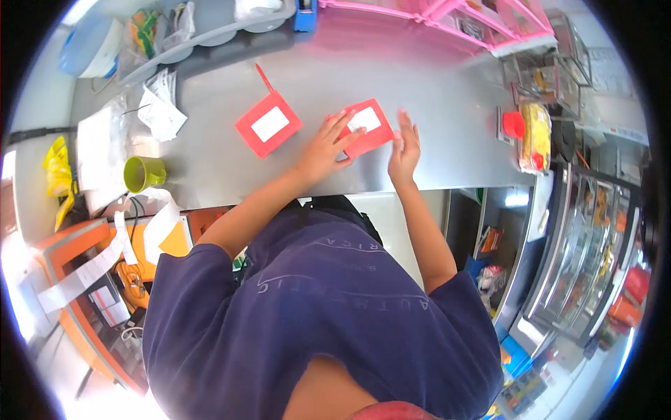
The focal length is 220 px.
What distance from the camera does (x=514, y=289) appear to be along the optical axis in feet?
2.676

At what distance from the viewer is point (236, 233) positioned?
1.079 feet

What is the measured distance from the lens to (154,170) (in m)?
0.391

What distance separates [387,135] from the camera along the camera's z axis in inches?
15.39

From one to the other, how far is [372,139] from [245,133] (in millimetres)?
241

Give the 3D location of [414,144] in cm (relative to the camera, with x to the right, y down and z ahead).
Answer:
(16.9, -13.6, 38.2)

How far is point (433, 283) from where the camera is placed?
1.259 ft

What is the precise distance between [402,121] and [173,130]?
0.537 m

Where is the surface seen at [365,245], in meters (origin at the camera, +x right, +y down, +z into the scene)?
(0.054, 0.046, 0.309)

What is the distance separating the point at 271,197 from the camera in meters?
0.374

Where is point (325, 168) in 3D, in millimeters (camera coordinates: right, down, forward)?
(-7, -82, 387)

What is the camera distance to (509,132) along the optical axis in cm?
51.2

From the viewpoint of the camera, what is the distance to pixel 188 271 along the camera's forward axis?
225mm

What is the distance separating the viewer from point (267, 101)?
1.133ft
